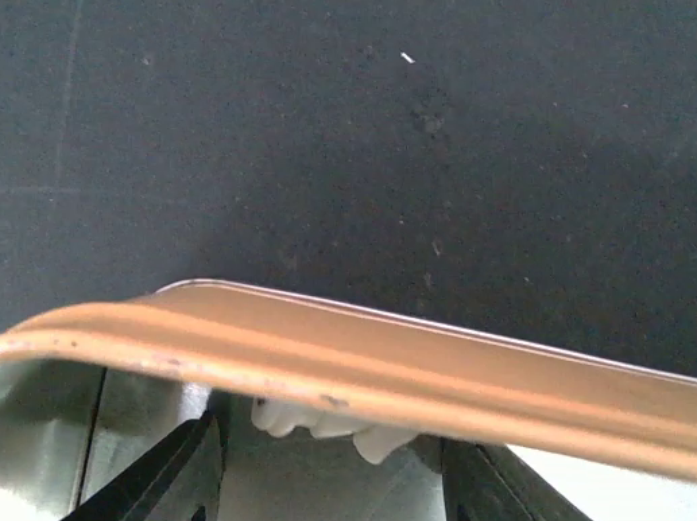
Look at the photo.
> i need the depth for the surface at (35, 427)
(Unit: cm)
approx. 9.9 cm
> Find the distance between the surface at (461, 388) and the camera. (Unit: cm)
approx. 5.2 cm
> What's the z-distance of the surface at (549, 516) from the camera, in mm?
approx. 61 mm
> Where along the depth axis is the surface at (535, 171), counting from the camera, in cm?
approx. 10.2 cm
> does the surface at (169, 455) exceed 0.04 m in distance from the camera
yes
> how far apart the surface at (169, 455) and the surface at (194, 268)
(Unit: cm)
approx. 3.8 cm
